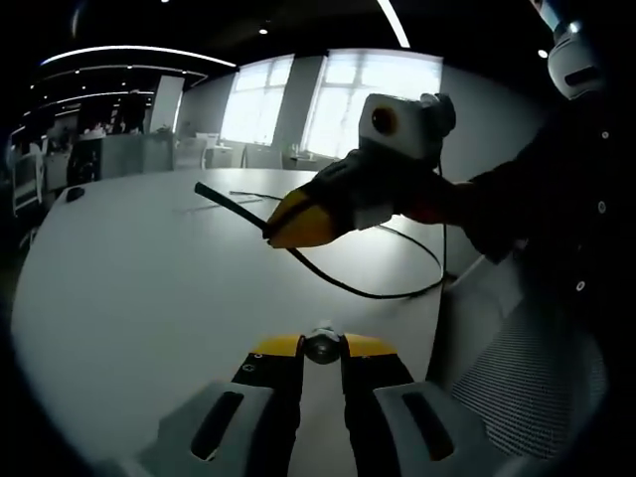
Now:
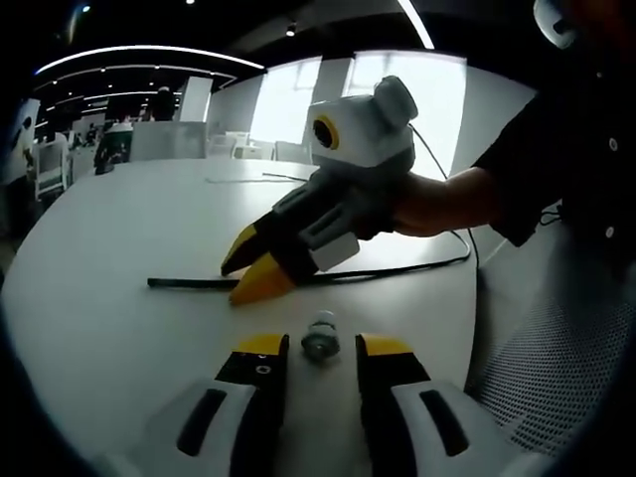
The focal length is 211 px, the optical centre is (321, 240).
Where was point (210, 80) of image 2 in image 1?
[181, 79]
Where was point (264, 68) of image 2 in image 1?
[236, 66]
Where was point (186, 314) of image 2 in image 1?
[181, 386]
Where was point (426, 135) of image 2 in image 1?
hidden
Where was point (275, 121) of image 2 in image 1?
[246, 121]
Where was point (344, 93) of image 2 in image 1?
[316, 91]
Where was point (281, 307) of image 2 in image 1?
hidden
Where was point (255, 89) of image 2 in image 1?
[227, 88]
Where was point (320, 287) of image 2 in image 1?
hidden
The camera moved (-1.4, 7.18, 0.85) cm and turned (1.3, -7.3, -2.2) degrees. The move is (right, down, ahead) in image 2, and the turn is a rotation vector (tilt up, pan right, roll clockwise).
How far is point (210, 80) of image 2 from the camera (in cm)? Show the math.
Same point in image 1: (181, 79)
Lens distortion: too large to triangulate
Depth ≈ 426.5 cm
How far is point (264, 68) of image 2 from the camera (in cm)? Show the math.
Same point in image 1: (236, 66)
Lens distortion: too large to triangulate
Depth ≈ 354.3 cm
